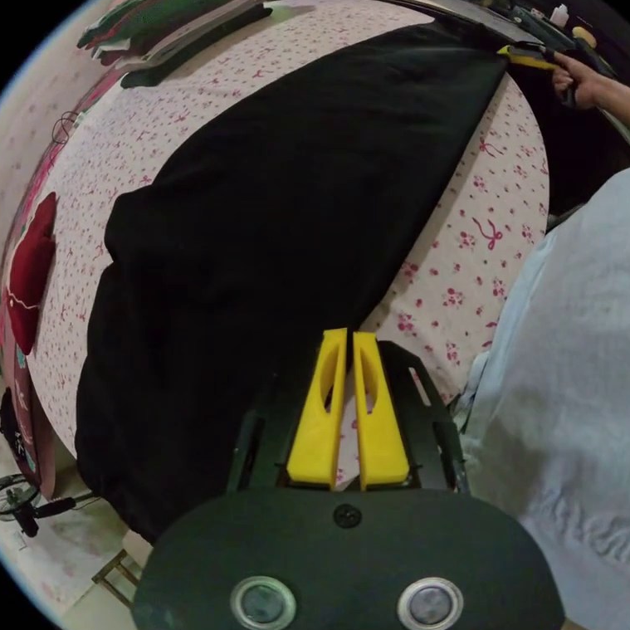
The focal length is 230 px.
From the lens, pixel (383, 184) is about 0.208 metres away.
The camera depth at pixel (245, 258) is 0.223 metres.
From the look of it, pixel (499, 300) is 0.191 metres from the camera.
A straight line from pixel (298, 242) to pixel (301, 129) would be 0.139 metres long.
